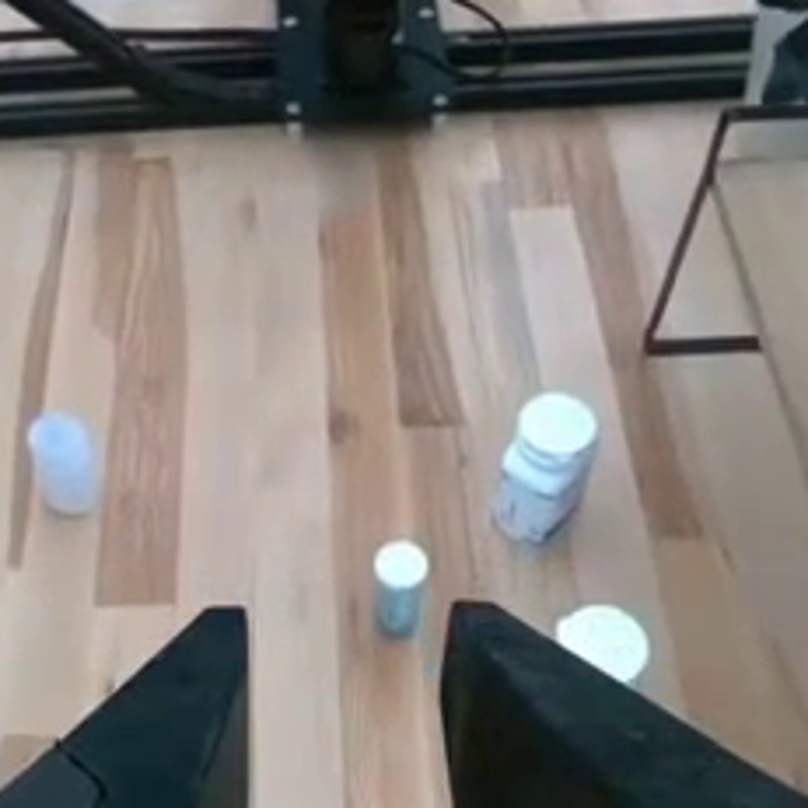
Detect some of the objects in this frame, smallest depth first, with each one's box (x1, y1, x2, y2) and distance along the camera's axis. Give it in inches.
- translucent white bottle: [374, 542, 430, 640], 22.2 in
- white bottle cap: [374, 542, 430, 591], 22.3 in
- translucent white bottle: [493, 392, 598, 542], 22.6 in
- white bottle cap: [518, 392, 598, 465], 22.8 in
- translucent white bottle: [28, 413, 101, 518], 25.2 in

